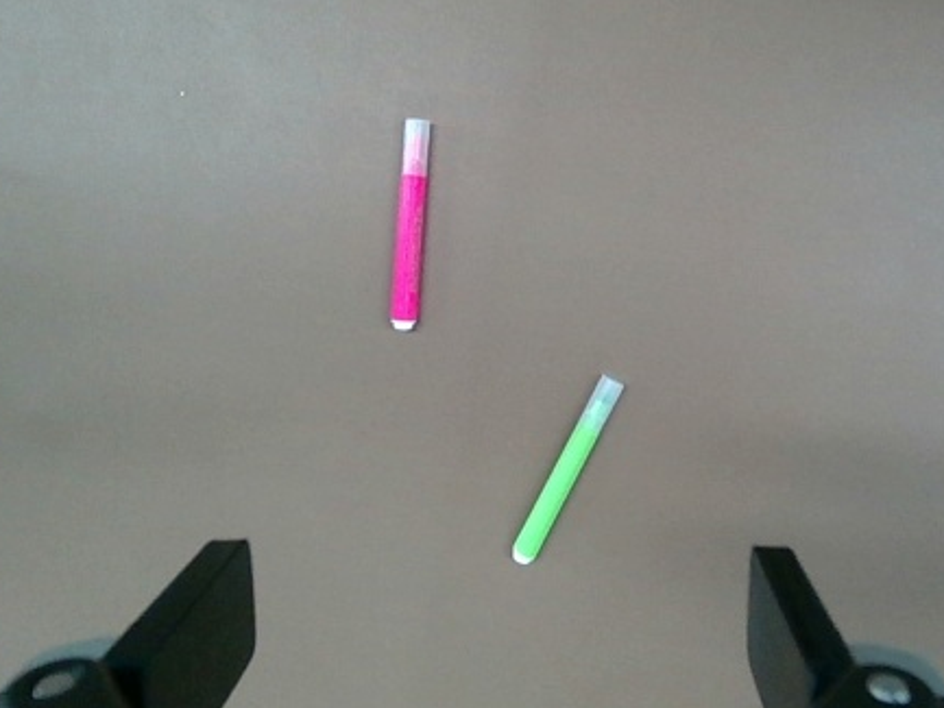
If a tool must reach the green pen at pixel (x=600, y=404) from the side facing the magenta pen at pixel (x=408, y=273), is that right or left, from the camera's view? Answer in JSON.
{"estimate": "left"}

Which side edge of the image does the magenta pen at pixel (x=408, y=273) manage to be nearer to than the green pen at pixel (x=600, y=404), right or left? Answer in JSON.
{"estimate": "left"}

